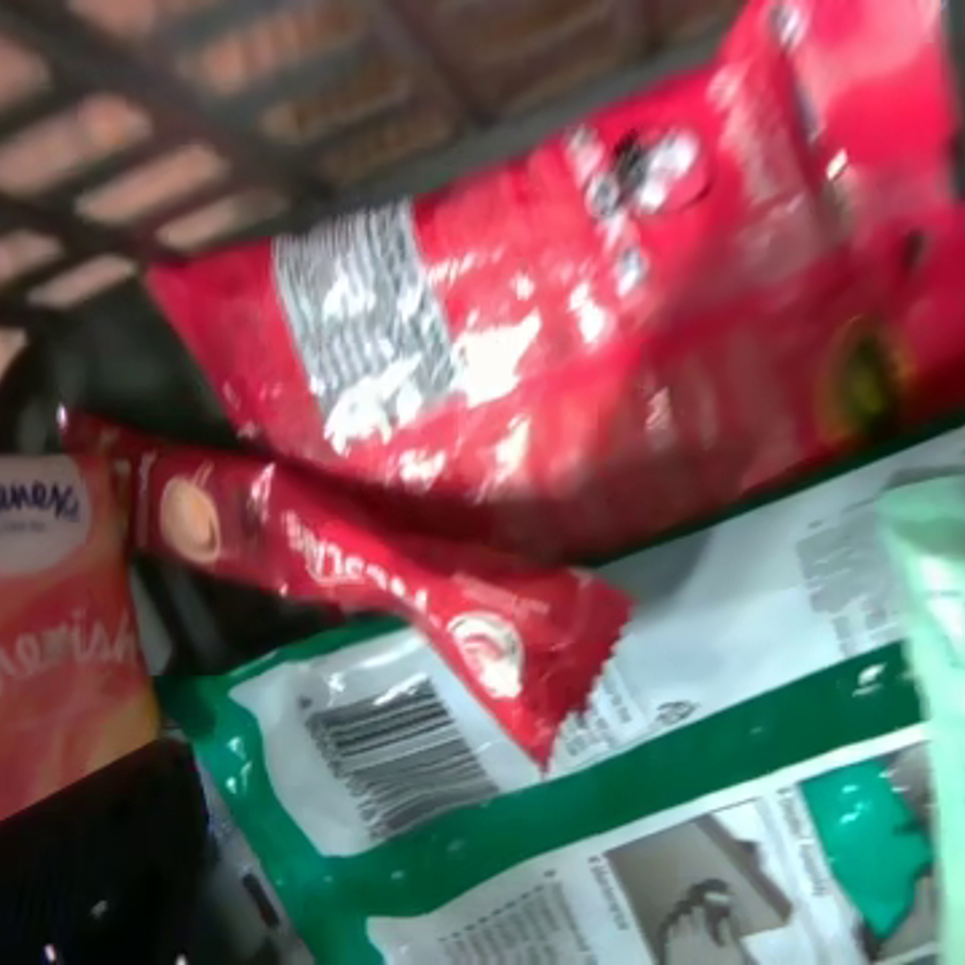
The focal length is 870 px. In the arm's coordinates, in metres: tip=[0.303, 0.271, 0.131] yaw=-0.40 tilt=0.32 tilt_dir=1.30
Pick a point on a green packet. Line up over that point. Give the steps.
Green packet: at (733, 845)
Where the gripper would land: (608, 662)
Gap right in the picture: about 0.028 m
Gap up in the picture: about -0.063 m
Picture right, in the arm's axes = (cos(yaw), sin(yaw)) = (cos(-0.40), sin(-0.40)) = (0.921, -0.389)
Picture up, in the arm's axes = (-sin(yaw), cos(yaw)) = (0.389, 0.921)
Move = gap right * picture right + gap up * picture up = 0.028 * (0.921, -0.389) + (-0.063) * (0.389, 0.921) = (0.001, -0.069) m
New position = tip + move = (0.303, 0.271) + (0.001, -0.069) = (0.304, 0.202) m
Length of the move = sqrt(0.001^2 + (-0.069)^2) = 0.069 m
Lined up before the move (within 0.02 m)? 0.069 >= 0.02, so no
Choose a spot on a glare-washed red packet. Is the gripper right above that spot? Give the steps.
Glare-washed red packet: at (237, 513)
Where the gripper would land: (608, 662)
Gap right in the picture: about -0.077 m
Gap up in the picture: about 0.015 m
Picture right, in the arm's axes = (cos(yaw), sin(yaw)) = (cos(-0.40), sin(-0.40)) = (0.921, -0.389)
Picture up, in the arm's axes = (-sin(yaw), cos(yaw)) = (0.389, 0.921)
Move = gap right * picture right + gap up * picture up = -0.077 * (0.921, -0.389) + 0.015 * (0.389, 0.921) = (-0.065, 0.044) m
New position = tip + move = (0.303, 0.271) + (-0.065, 0.044) = (0.238, 0.315) m
Length of the move = sqrt((-0.065)^2 + 0.044^2) = 0.078 m
Lined up (within 0.02 m)? 0.078 >= 0.02, so no
